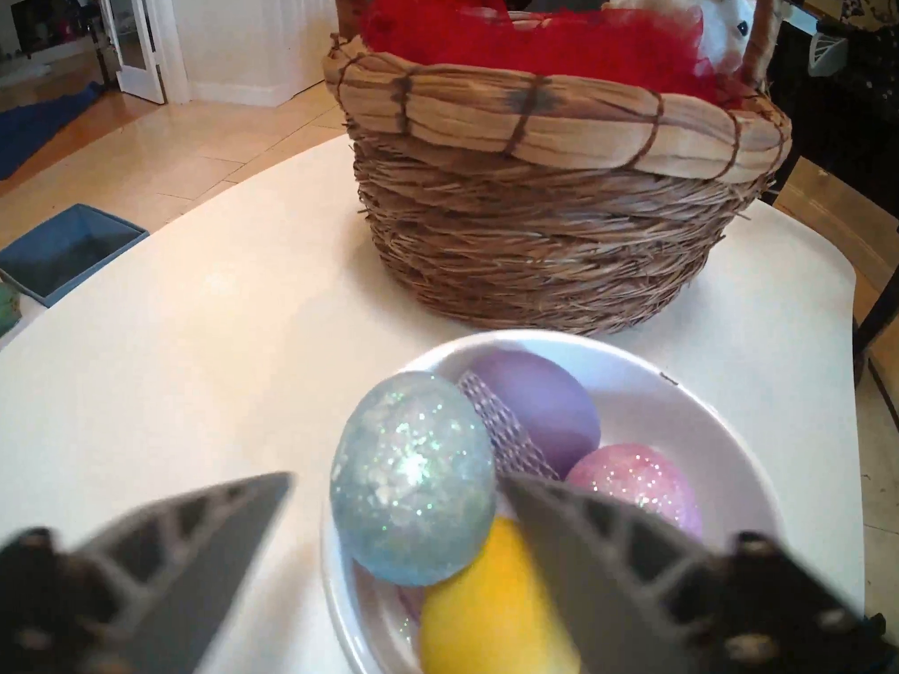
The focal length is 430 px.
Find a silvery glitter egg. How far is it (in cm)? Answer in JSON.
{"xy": [413, 480], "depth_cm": 9.3}
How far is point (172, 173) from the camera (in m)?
2.05
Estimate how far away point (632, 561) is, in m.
0.07
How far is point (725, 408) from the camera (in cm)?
20.5
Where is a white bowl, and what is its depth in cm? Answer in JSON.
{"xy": [744, 458], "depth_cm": 12.7}
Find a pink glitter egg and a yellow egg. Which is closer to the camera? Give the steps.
Pink glitter egg: pixel (634, 485), depth ≈ 11.2 cm
Yellow egg: pixel (493, 645), depth ≈ 9.2 cm
Depths: 9.2 < 11.2
Closer to the camera: yellow egg
